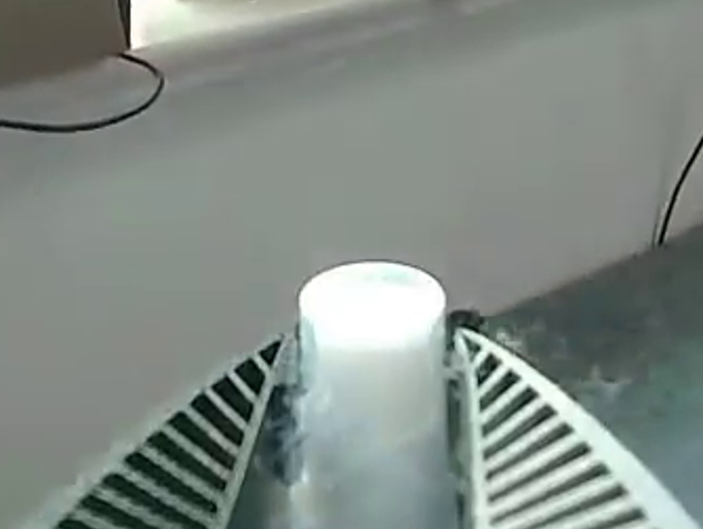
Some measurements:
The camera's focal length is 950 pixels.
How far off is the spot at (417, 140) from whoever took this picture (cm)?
Approximately 56 cm.
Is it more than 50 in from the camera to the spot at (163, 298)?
No.
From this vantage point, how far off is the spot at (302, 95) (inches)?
Somewhere near 20 in.
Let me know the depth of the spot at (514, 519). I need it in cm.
Roughly 10 cm from the viewpoint.
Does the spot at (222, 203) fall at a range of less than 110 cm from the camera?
Yes.
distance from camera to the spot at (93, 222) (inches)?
Looks like 18 in.
